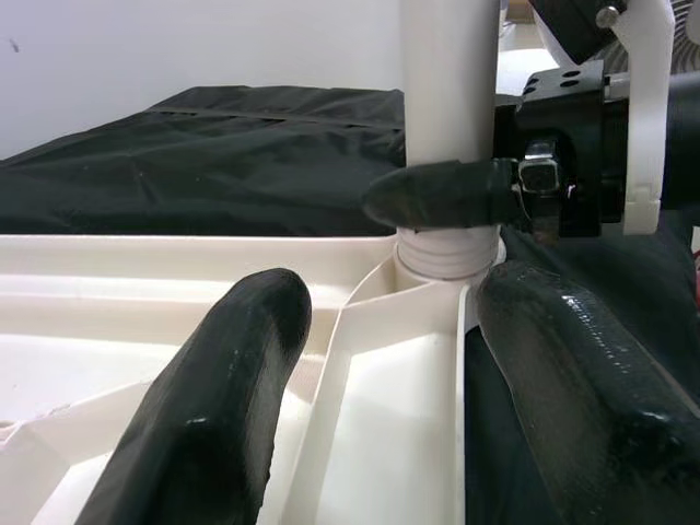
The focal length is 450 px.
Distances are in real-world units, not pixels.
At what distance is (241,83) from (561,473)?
66.8 cm

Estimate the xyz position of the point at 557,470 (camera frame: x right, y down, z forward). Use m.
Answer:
(0.031, 0.032, 0.068)

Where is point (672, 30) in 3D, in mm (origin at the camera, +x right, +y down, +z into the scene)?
(80, -59, 111)

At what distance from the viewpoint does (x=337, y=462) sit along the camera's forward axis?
5.98 inches

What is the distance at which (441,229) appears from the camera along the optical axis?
0.165m

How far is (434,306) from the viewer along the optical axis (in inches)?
7.38

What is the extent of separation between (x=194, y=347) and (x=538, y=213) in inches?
4.75

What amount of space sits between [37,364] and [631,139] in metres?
0.272

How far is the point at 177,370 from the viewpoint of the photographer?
6.2 cm

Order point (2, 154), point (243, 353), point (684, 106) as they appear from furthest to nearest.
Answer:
point (2, 154) → point (684, 106) → point (243, 353)

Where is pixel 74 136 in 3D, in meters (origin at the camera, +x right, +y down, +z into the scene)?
(-0.288, -0.131, 0.458)

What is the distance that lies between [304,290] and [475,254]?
9.8cm

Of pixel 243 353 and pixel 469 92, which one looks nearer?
pixel 243 353

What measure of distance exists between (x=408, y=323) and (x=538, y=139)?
3.47 inches

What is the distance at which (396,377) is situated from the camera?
17.8 cm

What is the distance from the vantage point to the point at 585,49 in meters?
0.128

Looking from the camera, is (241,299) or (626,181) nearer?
(241,299)

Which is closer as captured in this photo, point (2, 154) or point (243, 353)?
point (243, 353)

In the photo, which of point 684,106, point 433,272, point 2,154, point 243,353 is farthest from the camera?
point 2,154

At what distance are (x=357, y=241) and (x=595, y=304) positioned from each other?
0.504 feet

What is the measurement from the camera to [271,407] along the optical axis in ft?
0.234

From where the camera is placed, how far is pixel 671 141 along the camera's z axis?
0.128m

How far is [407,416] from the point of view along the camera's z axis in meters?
0.163
